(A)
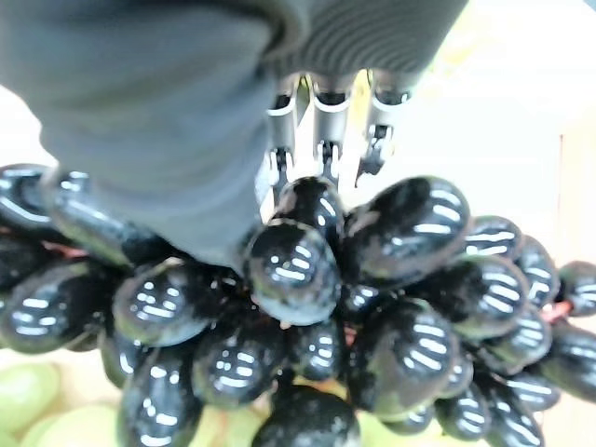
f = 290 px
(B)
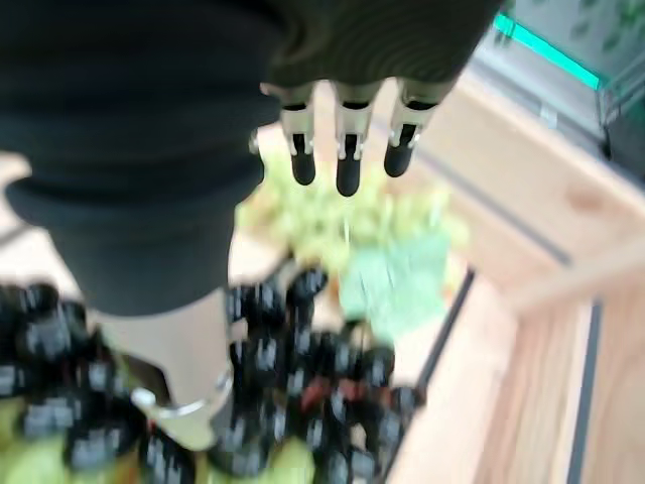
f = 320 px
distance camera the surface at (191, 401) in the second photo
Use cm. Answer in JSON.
{"result_cm": 7.9}
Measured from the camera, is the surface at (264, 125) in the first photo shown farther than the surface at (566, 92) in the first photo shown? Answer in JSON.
{"result": false}
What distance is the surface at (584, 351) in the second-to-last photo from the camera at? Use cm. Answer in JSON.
{"result_cm": 6.8}
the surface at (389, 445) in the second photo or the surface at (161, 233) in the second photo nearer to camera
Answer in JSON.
{"result": "surface at (161, 233) in the second photo"}
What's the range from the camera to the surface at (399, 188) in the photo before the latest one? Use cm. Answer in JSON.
{"result_cm": 6.1}
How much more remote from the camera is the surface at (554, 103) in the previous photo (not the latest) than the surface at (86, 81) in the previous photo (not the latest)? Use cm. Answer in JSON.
{"result_cm": 11.4}
